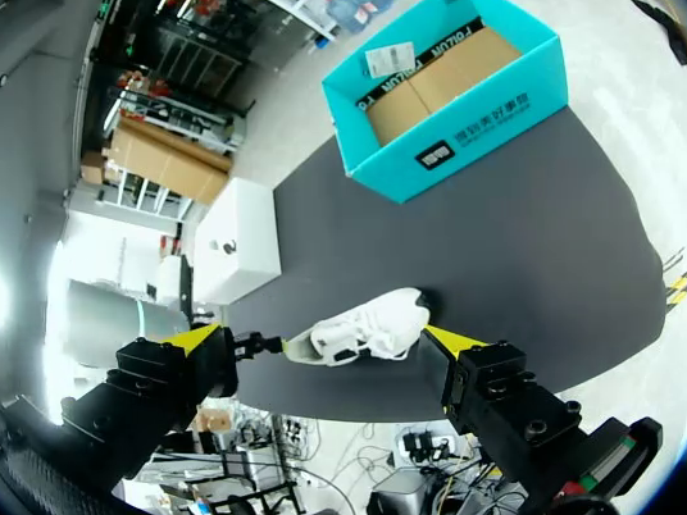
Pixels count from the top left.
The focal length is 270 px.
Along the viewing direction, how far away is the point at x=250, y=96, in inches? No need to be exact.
135 in
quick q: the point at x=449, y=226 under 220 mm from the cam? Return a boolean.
false
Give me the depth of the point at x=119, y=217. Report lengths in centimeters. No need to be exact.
387 cm
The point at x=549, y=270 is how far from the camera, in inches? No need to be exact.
13 in
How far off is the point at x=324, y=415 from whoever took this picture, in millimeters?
571 mm
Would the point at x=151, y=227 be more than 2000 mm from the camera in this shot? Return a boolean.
true
